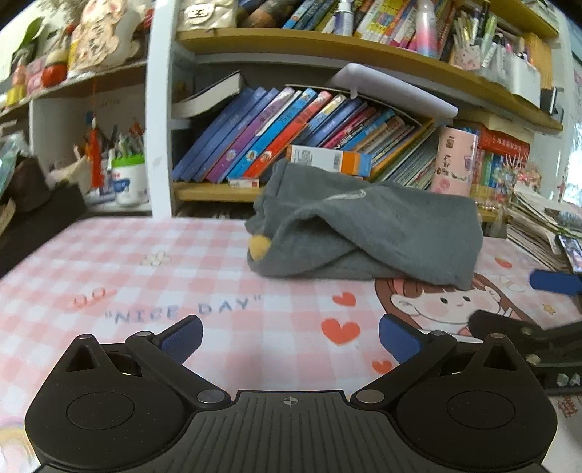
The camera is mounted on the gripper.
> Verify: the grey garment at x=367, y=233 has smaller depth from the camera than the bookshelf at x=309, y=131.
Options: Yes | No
Yes
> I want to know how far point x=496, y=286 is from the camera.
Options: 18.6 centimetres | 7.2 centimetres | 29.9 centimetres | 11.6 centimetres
29.9 centimetres
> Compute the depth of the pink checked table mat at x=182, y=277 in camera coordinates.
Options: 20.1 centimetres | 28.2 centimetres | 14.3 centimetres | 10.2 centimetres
28.2 centimetres
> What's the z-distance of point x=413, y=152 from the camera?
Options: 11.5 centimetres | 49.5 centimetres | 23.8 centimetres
49.5 centimetres
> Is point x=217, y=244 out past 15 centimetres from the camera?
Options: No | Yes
Yes
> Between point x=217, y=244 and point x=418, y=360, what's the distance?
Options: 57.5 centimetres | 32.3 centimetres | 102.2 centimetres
32.3 centimetres
